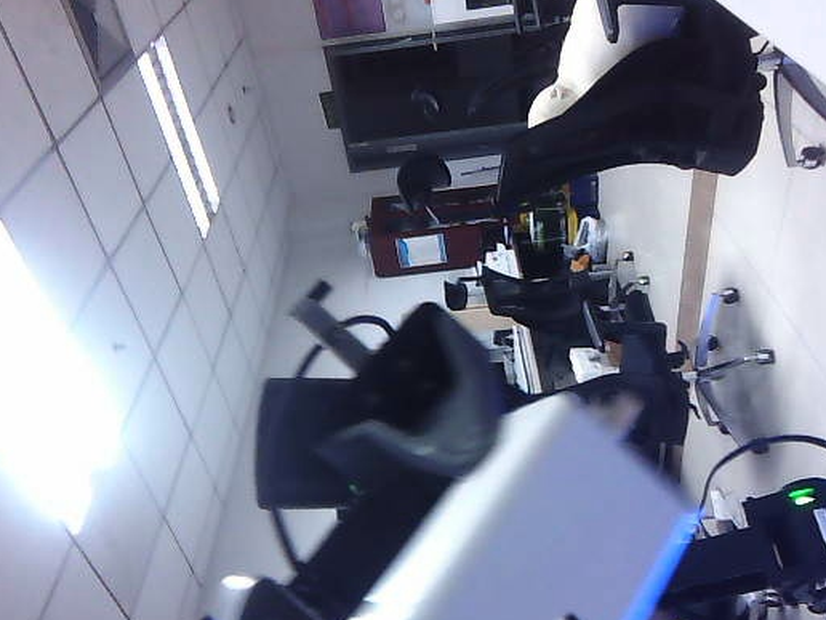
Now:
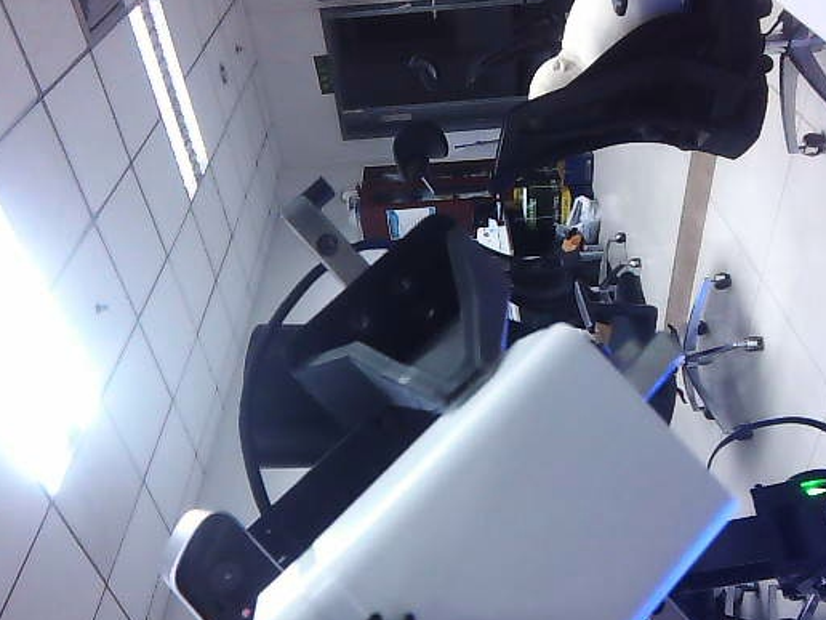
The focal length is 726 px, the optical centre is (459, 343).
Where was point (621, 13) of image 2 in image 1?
[614, 40]
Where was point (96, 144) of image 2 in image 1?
[110, 188]
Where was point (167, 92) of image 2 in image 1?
[177, 135]
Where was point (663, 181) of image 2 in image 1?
[667, 199]
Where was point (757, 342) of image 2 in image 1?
[769, 354]
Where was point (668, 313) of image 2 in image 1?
[678, 329]
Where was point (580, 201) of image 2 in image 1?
[586, 221]
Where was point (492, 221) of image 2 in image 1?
[500, 245]
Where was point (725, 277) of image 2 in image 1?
[734, 292]
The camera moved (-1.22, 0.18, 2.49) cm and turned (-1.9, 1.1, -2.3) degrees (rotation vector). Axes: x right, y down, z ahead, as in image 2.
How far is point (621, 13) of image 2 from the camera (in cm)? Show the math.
Same point in image 1: (614, 40)
Lens distortion: small
Without the rotation = (614, 40) rotated by (1.9, -1.1, 2.3) degrees = (614, 19)
Disparity in x = 614 - 621 = -7 px, too small to triangulate
Estimated depth: about 167.4 cm
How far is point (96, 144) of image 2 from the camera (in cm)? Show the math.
Same point in image 1: (110, 188)
Lens distortion: small
Without the rotation = (110, 188) rotated by (1.9, -1.1, 2.3) degrees = (97, 147)
Disparity in y = 147 - 144 = 3 px, too small to triangulate
Estimated depth: about 344.0 cm
